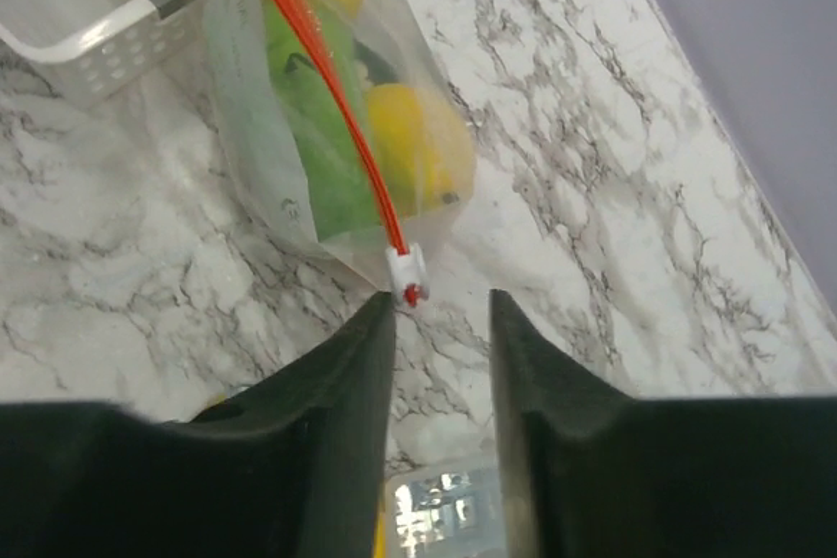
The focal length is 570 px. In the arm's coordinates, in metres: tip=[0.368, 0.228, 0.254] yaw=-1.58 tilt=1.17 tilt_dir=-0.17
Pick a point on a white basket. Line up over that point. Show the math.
White basket: at (101, 53)
Going straight down, the gripper lands at: (323, 353)
Error right in the image ≈ -0.131 m
Error up in the image ≈ 0.148 m
Image right, in the arm's axes = (cos(yaw), sin(yaw)) = (cos(-1.58), sin(-1.58)) = (-0.009, -1.000)
Image up, in the arm's axes = (-sin(yaw), cos(yaw)) = (1.000, -0.009)
Move = error right × image right + error up × image up = -0.131 × (-0.009, -1.000) + 0.148 × (1.000, -0.009) = (0.149, 0.130) m
Goal = tip + move = (0.368, 0.228) + (0.149, 0.130) = (0.517, 0.358) m
Distance to move = √(0.149² + 0.130²) = 0.198 m
Lined up already (within 0.02 m)? 0.198 ≥ 0.02, so no
